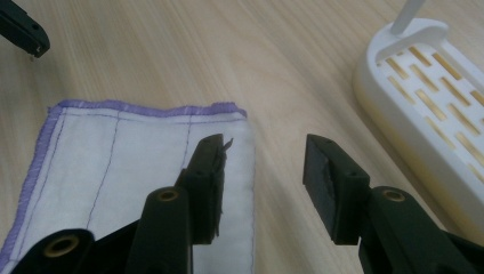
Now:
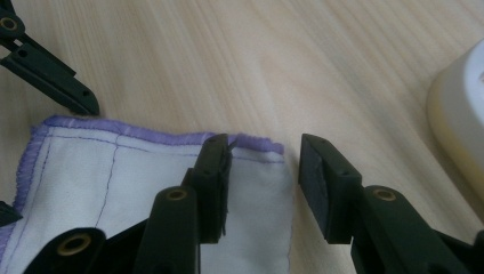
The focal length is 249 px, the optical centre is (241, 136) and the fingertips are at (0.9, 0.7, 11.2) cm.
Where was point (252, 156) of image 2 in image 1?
[222, 118]
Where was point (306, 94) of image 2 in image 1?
[264, 77]
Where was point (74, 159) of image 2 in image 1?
[83, 131]
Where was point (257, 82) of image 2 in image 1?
[226, 70]
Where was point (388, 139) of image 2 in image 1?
[325, 105]
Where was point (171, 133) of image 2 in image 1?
[161, 108]
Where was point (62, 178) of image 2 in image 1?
[73, 146]
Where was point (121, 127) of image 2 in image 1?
[121, 105]
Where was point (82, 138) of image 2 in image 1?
[90, 115]
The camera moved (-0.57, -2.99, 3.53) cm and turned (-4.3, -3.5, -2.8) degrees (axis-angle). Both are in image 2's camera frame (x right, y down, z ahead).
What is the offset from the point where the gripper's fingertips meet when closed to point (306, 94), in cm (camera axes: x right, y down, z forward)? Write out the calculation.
Match in image 1: (264, 77)
Lens distortion: small
Without the rotation = (264, 77) rotated by (4.3, 3.5, 2.8) degrees = (284, 58)
Shift in y = 58 - 94 = -36 px
Pixels from centre = 58 - 136 = -78 px
Depth = (focal length * move down - pixels from centre * move ahead) / shift = (249 * (-2.99) - (-78) * 3.53) / (-36) = (-744.51 - (-275.34)) / (-36) = -469.17 / (-36) = 13.0 cm
Right of the camera = (x - centre x) * depth / focal length = (306 - 241) * 13.0 / 249 = 3.4 cm
Down from the camera = (y - centre y) * depth / focal length = (94 - 136) * 13.0 / 249 = -2.2 cm
From the fingertips = (right, down, depth) - fingertips = (3.4, -2.2, 13.0) - (0.9, 0.7, 11.2) = (2.5, -2.9, 1.8) cm
Between the fingers? no
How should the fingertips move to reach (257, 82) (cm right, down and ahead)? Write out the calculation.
Match in image 1: (226, 70)
Lens distortion: small
Without the rotation = (226, 70) rotated by (4.3, 3.5, 2.8) degrees = (245, 49)
Shift in y = 49 - 82 = -33 px
Pixels from centre = 49 - 136 = -87 px
Depth = (focal length * move down - pixels from centre * move ahead) / shift = (249 * (-2.99) - (-87) * 3.53) / (-33) = (-744.51 - (-307.11)) / (-33) = -437.4 / (-33) = 13.3 cm
Right of the camera = (x - centre x) * depth / focal length = (257 - 241) * 13.3 / 249 = 0.9 cm
Down from the camera = (y - centre y) * depth / focal length = (82 - 136) * 13.3 / 249 = -2.9 cm
From the fingertips = (right, down, depth) - fingertips = (0.9, -2.9, 13.3) - (0.9, 0.7, 11.2) = (0.0, -3.6, 2.1) cm
Between the fingers? no
